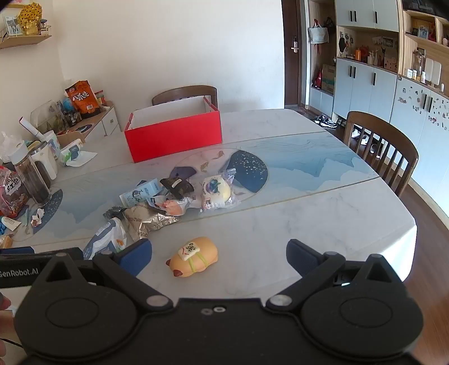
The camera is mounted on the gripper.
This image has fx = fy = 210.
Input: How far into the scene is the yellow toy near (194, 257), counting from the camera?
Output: 28.3 centimetres.
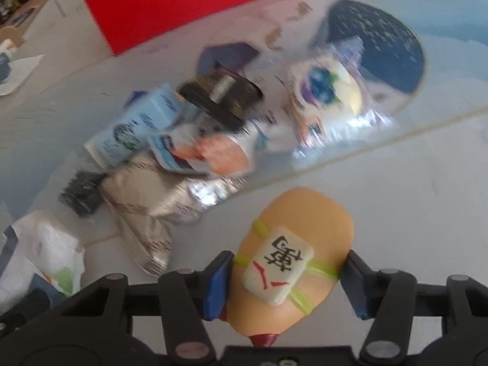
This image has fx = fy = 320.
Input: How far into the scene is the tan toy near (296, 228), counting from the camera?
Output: 12.2 centimetres.
